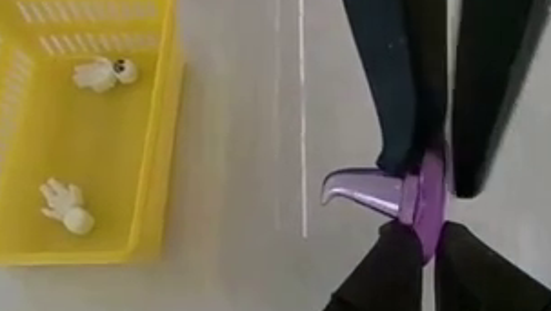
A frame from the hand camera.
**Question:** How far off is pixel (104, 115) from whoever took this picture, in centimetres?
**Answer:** Approximately 35.6 cm

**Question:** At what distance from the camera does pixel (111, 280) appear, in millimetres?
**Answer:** Approximately 320 mm

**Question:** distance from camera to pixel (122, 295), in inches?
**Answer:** Approximately 12.4 in

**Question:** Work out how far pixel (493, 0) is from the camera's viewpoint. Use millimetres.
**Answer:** Approximately 84 mm

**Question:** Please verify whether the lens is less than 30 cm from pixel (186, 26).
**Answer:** No

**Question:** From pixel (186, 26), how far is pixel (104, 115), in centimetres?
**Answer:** Approximately 7.4 cm

